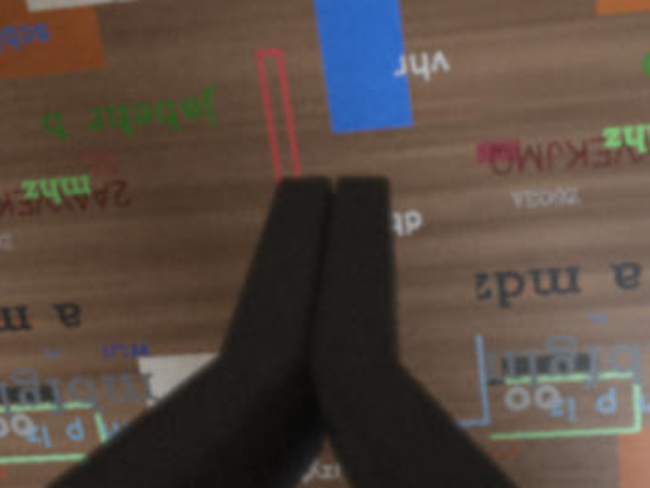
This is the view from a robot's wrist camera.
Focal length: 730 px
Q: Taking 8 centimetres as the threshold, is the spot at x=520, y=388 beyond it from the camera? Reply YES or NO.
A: YES
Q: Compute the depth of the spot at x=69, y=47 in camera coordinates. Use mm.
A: 194
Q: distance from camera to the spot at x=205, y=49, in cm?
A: 18.7
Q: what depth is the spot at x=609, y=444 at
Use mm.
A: 202
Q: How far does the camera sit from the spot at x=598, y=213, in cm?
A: 18.0
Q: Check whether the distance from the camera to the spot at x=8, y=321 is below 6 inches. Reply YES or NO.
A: NO
